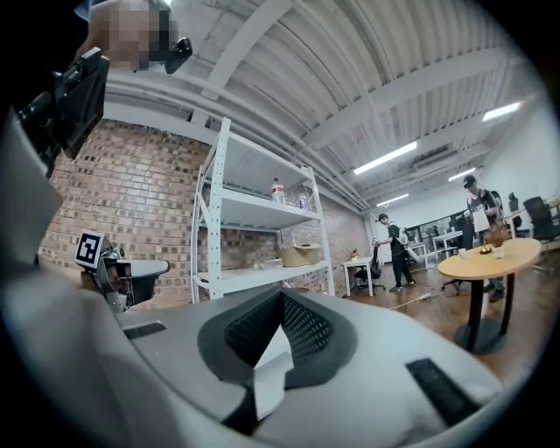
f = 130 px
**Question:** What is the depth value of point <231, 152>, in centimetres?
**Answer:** 87.4 centimetres.

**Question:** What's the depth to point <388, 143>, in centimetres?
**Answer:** 199.8 centimetres.

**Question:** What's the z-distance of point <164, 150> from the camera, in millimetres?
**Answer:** 918 millimetres.

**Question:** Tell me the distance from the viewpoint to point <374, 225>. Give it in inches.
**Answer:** 182.0 inches.

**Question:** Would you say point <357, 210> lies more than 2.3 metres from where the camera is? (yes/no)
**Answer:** Yes.

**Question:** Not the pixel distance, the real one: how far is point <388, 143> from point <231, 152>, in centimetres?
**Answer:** 299.5 centimetres.

